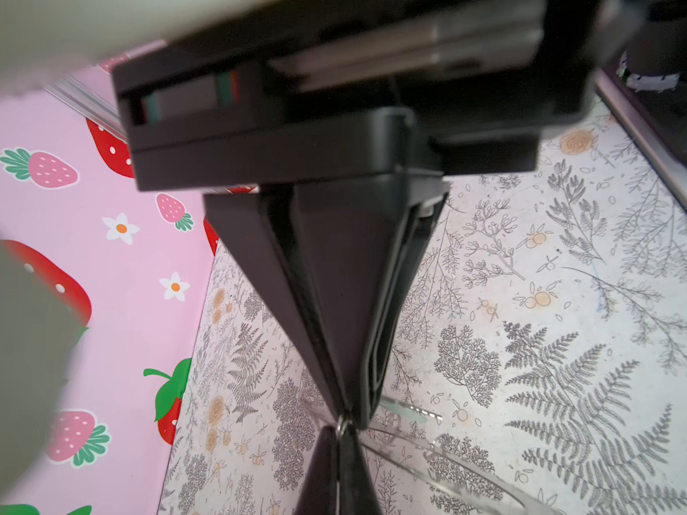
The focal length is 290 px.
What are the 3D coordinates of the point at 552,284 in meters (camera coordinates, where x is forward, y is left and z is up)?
(0.265, -0.188, -0.023)

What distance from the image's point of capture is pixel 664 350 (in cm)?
20.8

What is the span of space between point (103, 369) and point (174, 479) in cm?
21.2

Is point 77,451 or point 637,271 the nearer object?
point 637,271

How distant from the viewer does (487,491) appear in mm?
230

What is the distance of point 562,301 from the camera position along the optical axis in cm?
25.5

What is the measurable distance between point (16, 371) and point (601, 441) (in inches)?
27.30

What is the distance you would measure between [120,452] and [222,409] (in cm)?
19.3

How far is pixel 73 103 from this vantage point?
1.918ft

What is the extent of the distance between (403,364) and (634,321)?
0.635ft

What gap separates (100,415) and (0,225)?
1.058 ft

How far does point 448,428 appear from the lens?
265 mm

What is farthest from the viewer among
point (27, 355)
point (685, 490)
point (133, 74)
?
point (27, 355)

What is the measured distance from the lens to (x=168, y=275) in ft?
2.08

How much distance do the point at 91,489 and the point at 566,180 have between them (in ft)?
2.44

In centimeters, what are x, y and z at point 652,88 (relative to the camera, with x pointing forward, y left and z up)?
(27.8, -28.2, 14.4)

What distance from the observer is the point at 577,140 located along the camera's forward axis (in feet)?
1.00

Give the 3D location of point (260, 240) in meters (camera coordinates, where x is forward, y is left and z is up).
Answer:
(0.066, 0.019, 0.003)

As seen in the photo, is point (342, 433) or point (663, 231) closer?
point (342, 433)

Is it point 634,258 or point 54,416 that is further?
point 54,416

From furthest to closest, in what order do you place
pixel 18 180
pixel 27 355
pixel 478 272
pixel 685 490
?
1. pixel 18 180
2. pixel 27 355
3. pixel 478 272
4. pixel 685 490

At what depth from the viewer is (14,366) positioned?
41.2 centimetres

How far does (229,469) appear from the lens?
0.40 meters
